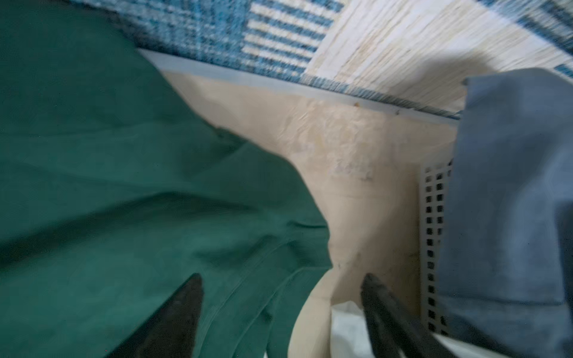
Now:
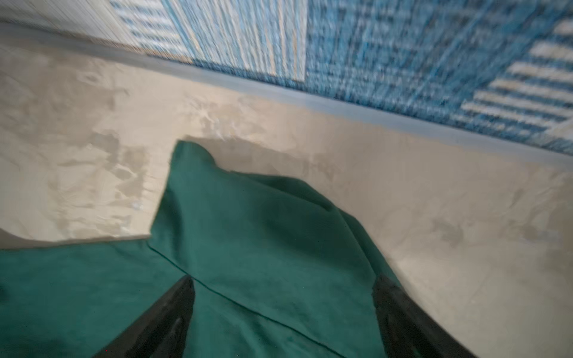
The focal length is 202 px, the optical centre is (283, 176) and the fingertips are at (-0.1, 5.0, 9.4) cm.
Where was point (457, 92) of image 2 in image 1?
[230, 33]
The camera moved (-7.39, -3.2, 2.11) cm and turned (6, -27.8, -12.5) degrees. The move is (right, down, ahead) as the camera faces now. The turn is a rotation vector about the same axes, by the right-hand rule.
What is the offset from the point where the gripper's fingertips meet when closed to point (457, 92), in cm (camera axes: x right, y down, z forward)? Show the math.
Match in image 1: (230, 33)
Lens distortion: small
Corrected for the turn = (230, 33) rotated by (-6, 27.8, 12.5) degrees = (359, 62)
Disparity in x = 359 - 457 = -98 px
Pixels from centre = 359 - 283 = 76 px
Depth = (focal length * move right - pixels from centre * move ahead) / disparity = (202 * (-7.39) - 76 * 2.11) / (-98) = (-1492.78 - 160.36) / (-98) = -1653.14 / (-98) = 16.9 cm
Right of the camera ≈ 14.7 cm
Down from the camera ≈ -6.6 cm
Offset = (right, down, depth) - fingertips = (14.7, -6.6, 16.9) - (-0.1, 5.0, 9.4) = (14.8, -11.6, 7.5) cm
Between the fingers? no
